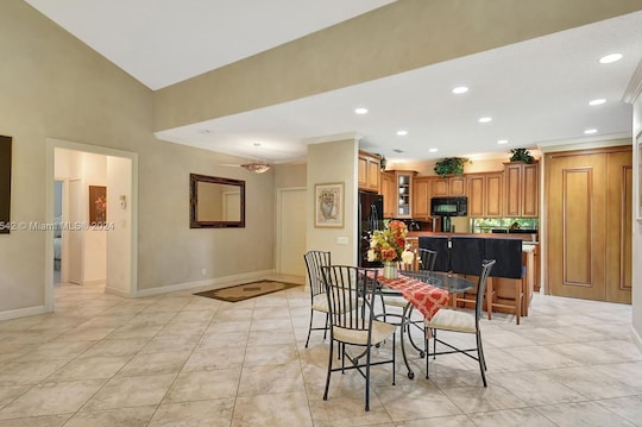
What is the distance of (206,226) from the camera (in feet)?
22.4

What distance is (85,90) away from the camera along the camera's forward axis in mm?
5257

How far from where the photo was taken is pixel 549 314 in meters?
4.48

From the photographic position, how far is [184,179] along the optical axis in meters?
6.50

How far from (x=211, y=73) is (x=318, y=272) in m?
3.38

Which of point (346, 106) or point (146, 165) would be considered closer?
point (346, 106)

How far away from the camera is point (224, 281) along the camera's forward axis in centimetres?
705

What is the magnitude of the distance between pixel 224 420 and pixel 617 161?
255 inches

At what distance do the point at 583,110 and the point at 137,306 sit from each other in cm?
665

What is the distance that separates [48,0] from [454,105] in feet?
16.9

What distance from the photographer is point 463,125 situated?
480 centimetres

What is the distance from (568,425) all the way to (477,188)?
219 inches

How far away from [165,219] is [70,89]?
2295mm

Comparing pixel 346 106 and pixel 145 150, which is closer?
pixel 346 106

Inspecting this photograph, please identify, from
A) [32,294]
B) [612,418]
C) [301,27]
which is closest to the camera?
[612,418]

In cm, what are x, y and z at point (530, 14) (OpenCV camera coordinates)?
(165, -155, 261)

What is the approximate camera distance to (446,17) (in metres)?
3.03

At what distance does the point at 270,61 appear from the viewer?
4.44m

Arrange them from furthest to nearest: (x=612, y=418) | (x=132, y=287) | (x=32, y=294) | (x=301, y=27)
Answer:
(x=132, y=287), (x=32, y=294), (x=301, y=27), (x=612, y=418)

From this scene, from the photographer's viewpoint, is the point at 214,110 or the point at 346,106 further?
the point at 214,110

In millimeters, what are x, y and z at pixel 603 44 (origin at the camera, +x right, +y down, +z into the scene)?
(2259, -1347, 2613)

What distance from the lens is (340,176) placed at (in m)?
5.66

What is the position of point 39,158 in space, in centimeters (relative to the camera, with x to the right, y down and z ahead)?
(-377, -73, 484)
